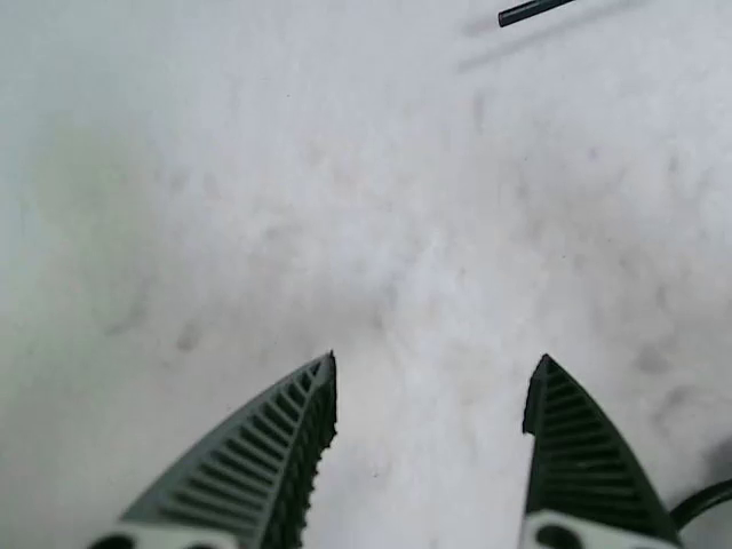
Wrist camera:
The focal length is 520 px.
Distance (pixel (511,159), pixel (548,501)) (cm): 11.8
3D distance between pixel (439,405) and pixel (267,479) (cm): 8.8
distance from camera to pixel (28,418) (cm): 17.2
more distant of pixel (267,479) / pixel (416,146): pixel (416,146)
